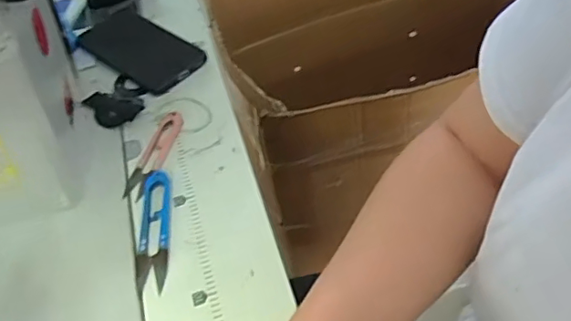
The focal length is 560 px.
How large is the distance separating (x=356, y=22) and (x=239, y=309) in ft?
3.263

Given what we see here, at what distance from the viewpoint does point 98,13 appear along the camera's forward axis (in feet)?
2.281

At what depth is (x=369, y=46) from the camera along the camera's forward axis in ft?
4.416

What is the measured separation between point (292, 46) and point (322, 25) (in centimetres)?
8.4

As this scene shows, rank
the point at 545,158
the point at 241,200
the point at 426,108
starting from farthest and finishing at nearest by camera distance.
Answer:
the point at 426,108
the point at 241,200
the point at 545,158

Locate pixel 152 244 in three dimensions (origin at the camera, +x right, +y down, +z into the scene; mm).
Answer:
(-110, 70, 462)

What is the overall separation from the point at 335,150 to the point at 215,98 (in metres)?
0.276

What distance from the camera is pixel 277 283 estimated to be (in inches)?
16.97

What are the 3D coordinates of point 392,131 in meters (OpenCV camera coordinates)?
(0.150, -0.040, 0.784)

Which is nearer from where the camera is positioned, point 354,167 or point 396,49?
point 354,167

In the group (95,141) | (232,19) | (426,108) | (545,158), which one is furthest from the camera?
(232,19)

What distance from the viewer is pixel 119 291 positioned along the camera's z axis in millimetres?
432

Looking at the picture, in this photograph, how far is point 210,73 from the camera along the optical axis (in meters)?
0.587

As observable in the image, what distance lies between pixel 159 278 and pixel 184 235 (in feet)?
0.137

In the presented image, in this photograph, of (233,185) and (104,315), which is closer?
(104,315)

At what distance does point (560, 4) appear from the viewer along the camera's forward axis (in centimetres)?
27.9

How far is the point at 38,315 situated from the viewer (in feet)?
1.367

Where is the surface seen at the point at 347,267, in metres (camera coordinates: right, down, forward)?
(0.037, 0.064, 0.333)

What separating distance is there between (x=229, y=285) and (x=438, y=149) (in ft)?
0.616

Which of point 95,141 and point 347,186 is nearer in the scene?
point 95,141

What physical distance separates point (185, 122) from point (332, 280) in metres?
0.276

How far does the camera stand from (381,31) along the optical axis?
132.8cm

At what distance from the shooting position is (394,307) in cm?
33.2
